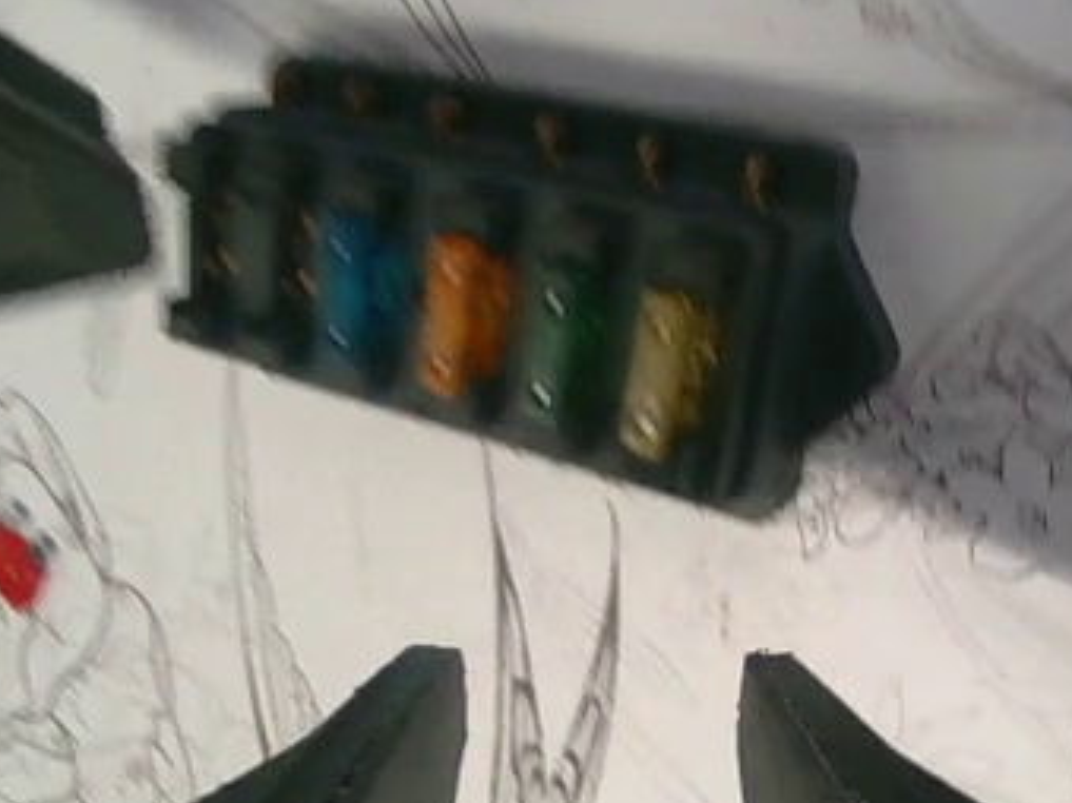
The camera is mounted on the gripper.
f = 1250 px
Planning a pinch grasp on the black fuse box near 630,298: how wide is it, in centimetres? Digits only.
5
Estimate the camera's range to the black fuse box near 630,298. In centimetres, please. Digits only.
15
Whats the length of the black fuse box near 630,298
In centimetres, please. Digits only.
10
